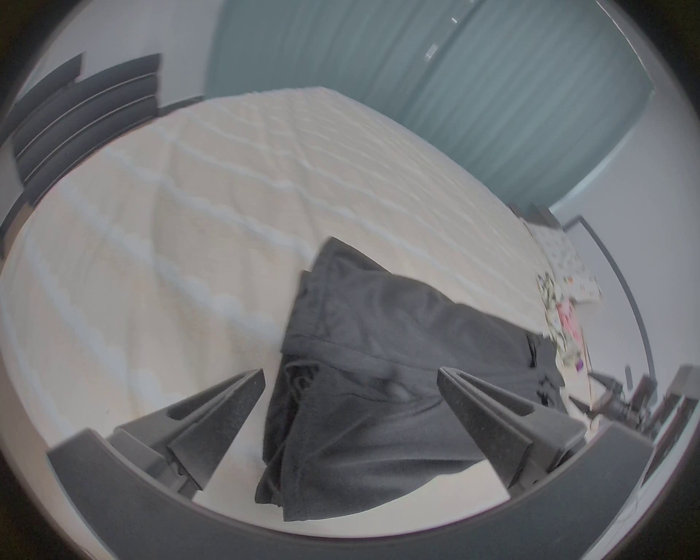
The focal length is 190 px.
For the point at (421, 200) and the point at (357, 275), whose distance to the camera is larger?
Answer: point at (421, 200)
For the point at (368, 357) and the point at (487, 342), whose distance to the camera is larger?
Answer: point at (487, 342)
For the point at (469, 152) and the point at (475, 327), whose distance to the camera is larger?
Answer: point at (469, 152)
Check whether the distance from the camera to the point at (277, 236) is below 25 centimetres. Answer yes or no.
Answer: Yes
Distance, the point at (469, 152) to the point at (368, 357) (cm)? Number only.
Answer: 167.1
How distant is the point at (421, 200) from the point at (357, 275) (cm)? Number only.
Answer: 26.5
